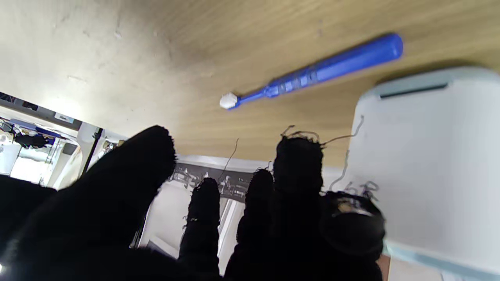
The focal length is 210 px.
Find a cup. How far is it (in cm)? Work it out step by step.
Location: (425, 164)
Edge pixels: (414, 75), (414, 262)
Apparent size = 262 - 75 = 187 px
Actual size: about 11.6 cm
Depth = focal length * actual size / apparent size = 210 * 11.6 / 187 = 13.0 cm
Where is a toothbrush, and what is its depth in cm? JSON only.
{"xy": [312, 72], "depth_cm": 16.1}
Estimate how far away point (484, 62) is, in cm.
12.2
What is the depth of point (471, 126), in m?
0.113
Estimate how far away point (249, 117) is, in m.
0.320
